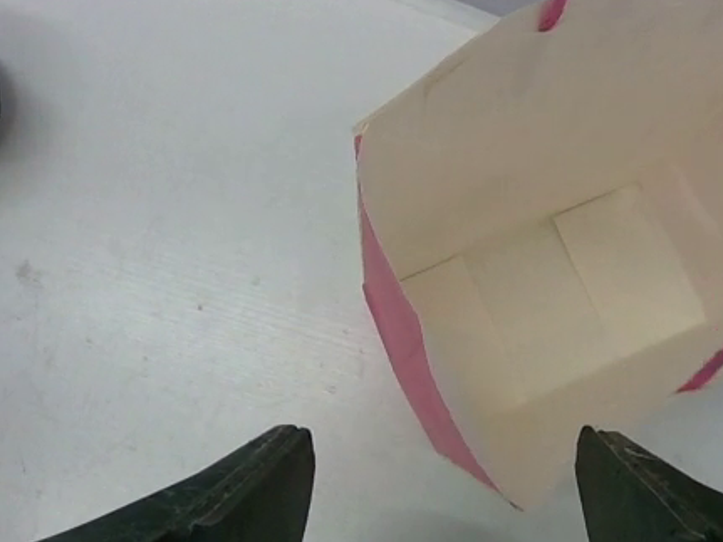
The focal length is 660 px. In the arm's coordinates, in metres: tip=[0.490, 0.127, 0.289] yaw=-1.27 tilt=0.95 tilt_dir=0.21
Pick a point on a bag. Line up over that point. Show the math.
Bag: pixel (634, 200)
Going straight down, the gripper lands at: (384, 389)
Gap right in the picture: about 0.171 m
Gap up in the picture: about 0.130 m
Picture right, in the arm's axes = (cos(yaw), sin(yaw)) = (cos(-1.27), sin(-1.27)) = (0.296, -0.955)
Picture up, in the arm's axes = (-sin(yaw), cos(yaw)) = (0.955, 0.296)
Move = gap right * picture right + gap up * picture up = 0.171 * (0.296, -0.955) + 0.130 * (0.955, 0.296) = (0.175, -0.125) m
Target = tip + move = (0.490, 0.127) + (0.175, -0.125) = (0.665, 0.002) m
Length of the move = sqrt(0.175^2 + (-0.125)^2) = 0.215 m
Lined up before the move (within 0.02 m)? 0.215 >= 0.02, so no
